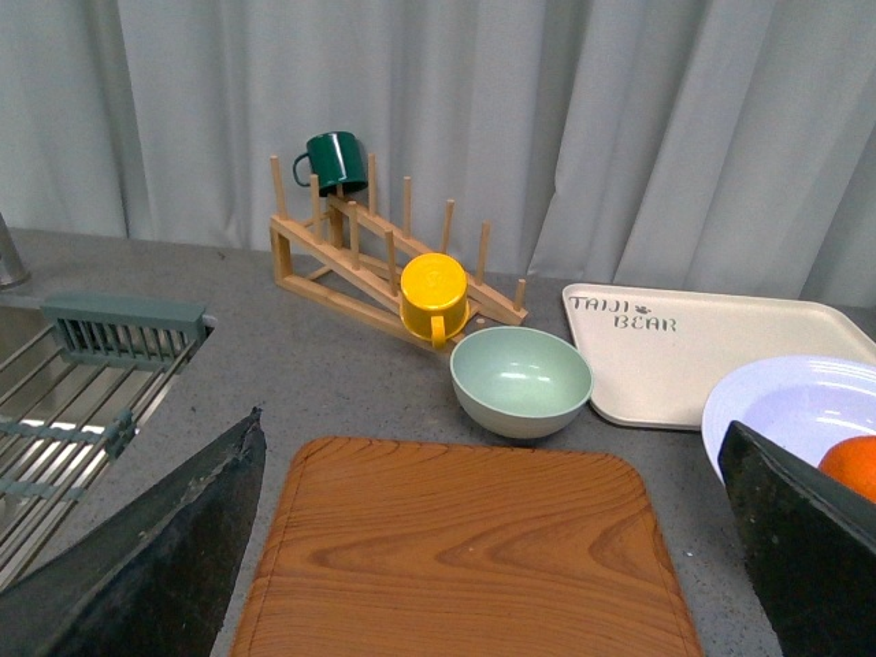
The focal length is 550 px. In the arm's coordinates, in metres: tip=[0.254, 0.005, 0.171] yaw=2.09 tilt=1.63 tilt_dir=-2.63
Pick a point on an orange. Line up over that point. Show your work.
Orange: at (850, 461)
Going straight down, the gripper lands: below the picture
Offset right in the picture ≈ 0.280 m
Offset up in the picture ≈ 0.208 m
Picture right, in the arm's axes = (cos(yaw), sin(yaw)) = (cos(2.09), sin(2.09)) = (-0.496, 0.868)
Picture up, in the arm's axes = (-sin(yaw), cos(yaw)) = (-0.868, -0.496)
Move = offset right · picture right + offset up · picture up = 0.280 · (-0.496, 0.868) + 0.208 · (-0.868, -0.496) = (-0.319, 0.140) m
New position = tip + move = (0.254, 0.005) + (-0.319, 0.140) = (-0.065, 0.145) m
Length of the move = √((-0.319)² + 0.140²) = 0.348 m
Lined up already (within 0.02 m)? 0.348 ≥ 0.02, so no
